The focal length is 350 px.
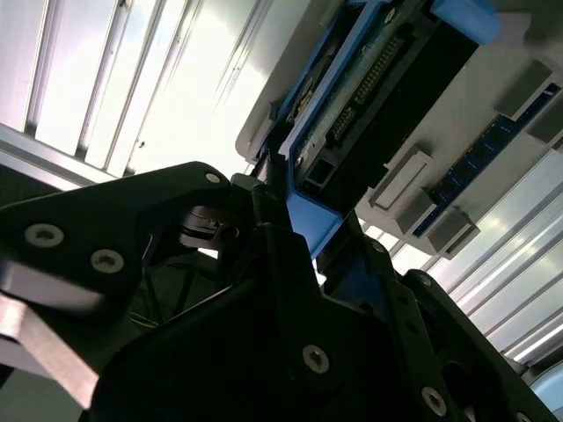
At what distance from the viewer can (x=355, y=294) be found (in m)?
0.110

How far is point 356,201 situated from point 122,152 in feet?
0.744

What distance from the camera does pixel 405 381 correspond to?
6.9 cm

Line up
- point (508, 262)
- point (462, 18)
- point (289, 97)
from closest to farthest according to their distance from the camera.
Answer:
point (462, 18), point (289, 97), point (508, 262)

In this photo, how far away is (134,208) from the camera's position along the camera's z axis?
0.081 m

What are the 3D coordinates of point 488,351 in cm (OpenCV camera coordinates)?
(5.7, 3.9, 9.5)

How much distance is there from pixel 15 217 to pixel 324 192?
8.4cm

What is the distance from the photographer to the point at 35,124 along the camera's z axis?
0.886ft

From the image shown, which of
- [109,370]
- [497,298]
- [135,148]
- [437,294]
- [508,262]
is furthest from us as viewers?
[497,298]

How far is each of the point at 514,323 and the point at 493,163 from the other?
8.04 inches

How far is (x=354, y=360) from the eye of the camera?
0.248 ft

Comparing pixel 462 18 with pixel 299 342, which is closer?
pixel 299 342

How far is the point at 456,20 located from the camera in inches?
3.36

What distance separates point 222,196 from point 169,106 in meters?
0.184

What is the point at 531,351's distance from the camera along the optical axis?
15.32 inches

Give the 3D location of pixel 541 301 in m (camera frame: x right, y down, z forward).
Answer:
(0.266, 0.093, 0.351)

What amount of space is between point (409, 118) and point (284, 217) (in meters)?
0.047

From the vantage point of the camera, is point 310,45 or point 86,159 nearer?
point 310,45

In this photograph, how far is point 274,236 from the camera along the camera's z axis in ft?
0.298

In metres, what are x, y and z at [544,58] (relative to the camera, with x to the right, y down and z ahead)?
(0.087, -0.050, 0.114)

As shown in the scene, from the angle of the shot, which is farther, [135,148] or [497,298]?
[497,298]

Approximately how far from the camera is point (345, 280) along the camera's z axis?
12.0 cm

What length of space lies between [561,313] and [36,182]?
1.715 ft
